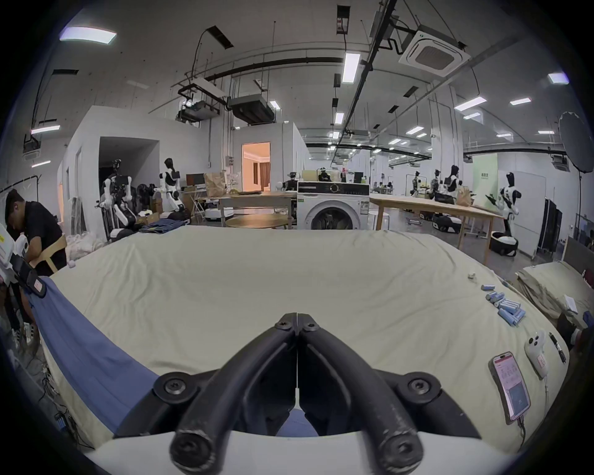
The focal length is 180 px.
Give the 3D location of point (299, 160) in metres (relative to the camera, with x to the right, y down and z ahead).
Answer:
(0.112, -3.207, 6.856)

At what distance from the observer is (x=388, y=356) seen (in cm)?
22.3

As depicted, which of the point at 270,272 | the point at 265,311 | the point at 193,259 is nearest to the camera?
the point at 265,311

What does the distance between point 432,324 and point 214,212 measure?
412.1 cm

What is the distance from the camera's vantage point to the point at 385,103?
19.285ft

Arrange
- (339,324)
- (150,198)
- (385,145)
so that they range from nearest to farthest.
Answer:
(339,324), (150,198), (385,145)

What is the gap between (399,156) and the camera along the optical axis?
253.72 inches

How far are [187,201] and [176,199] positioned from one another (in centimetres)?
99.5

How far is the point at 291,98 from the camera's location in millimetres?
6299

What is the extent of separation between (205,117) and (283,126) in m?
2.864

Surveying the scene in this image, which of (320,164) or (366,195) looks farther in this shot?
(320,164)

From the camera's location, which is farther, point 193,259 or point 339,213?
point 339,213

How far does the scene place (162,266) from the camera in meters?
0.505

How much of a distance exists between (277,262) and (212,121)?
6825 millimetres

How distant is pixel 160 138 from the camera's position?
11.303ft

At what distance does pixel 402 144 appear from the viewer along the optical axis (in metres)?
6.448

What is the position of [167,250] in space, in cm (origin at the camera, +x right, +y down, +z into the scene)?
(-57.6, 5.7, 64.4)

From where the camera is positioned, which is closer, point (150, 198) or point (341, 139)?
point (150, 198)

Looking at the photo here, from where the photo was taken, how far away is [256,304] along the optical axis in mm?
369

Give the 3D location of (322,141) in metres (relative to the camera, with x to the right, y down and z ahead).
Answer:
(1.155, -4.394, 7.229)

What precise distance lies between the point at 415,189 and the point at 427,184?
0.654 metres

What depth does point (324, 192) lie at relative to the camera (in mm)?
1329

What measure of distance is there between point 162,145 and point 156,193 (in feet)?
4.651
